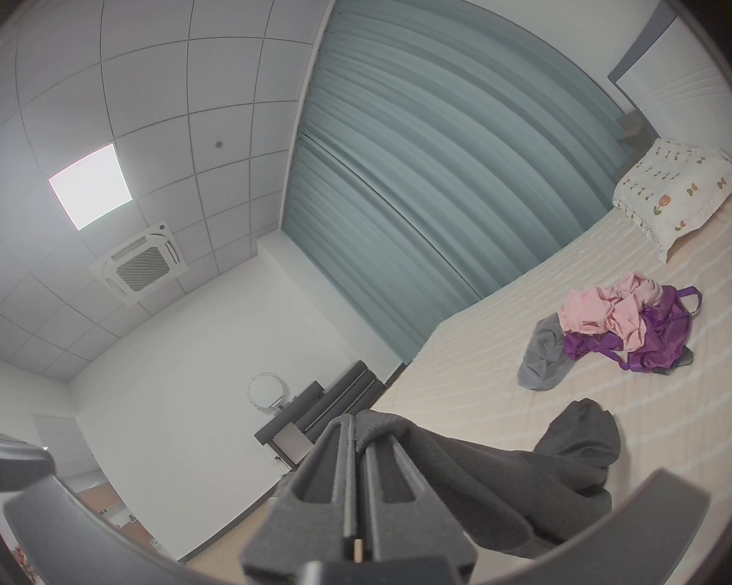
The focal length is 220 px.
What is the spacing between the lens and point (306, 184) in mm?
2486

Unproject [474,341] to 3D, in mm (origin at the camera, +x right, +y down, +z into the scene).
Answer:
(558, 244, 1047)

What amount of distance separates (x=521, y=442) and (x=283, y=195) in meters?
3.338

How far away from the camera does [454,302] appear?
204.9cm

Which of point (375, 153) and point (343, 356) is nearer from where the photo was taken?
point (375, 153)

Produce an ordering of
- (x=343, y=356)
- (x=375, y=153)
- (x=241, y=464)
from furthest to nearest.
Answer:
(x=343, y=356), (x=241, y=464), (x=375, y=153)

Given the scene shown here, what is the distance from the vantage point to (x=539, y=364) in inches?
18.94

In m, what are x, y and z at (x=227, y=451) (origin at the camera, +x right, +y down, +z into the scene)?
(-1.702, 1.965, 1.999)

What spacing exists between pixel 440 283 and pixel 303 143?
2113mm

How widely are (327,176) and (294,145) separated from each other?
0.619 m

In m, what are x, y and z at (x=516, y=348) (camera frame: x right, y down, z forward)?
(0.559, 0.198, 0.708)

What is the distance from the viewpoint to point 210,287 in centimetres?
287.3

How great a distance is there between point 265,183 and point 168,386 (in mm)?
2917

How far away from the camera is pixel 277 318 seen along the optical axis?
306.9 cm

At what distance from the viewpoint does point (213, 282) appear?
2.929 meters

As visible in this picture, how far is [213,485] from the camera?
1.721 meters

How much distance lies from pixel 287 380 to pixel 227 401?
856 mm

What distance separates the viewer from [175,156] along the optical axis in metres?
1.291

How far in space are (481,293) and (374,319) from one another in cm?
157.1

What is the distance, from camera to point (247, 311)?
9.672ft

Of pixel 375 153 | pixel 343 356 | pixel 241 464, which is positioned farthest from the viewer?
pixel 343 356

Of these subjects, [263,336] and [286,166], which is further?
[263,336]
